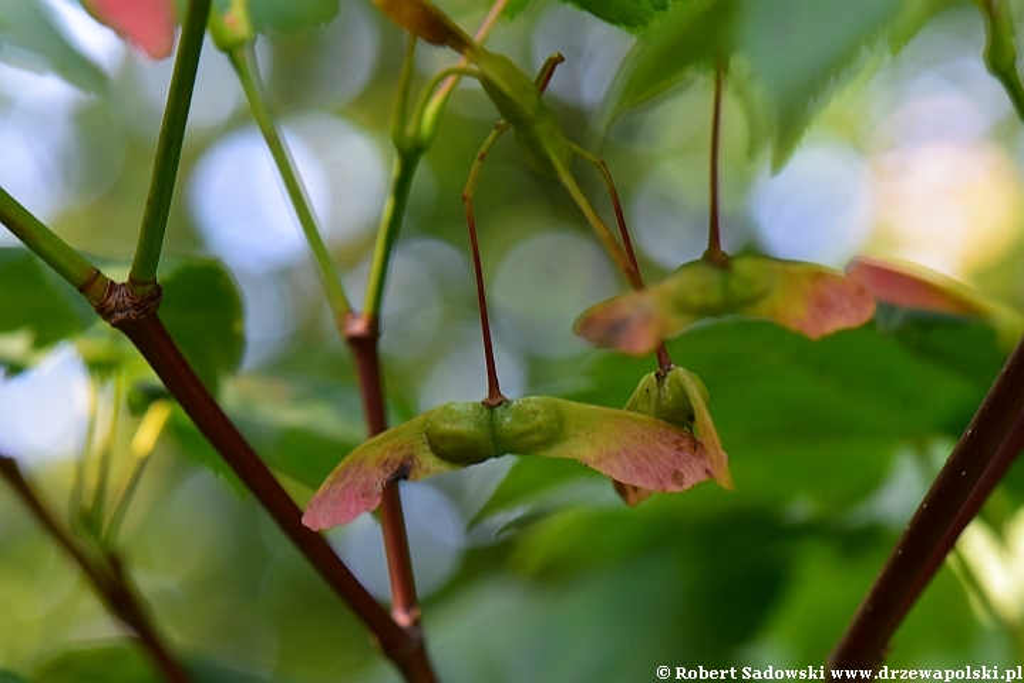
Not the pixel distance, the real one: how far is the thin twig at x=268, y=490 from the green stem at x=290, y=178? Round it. Around 5 cm
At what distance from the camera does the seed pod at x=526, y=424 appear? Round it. Around 14 cm
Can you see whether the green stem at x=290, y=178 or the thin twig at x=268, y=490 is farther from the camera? The green stem
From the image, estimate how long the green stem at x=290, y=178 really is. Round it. Around 4 cm
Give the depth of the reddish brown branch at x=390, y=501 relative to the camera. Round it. Around 17 cm
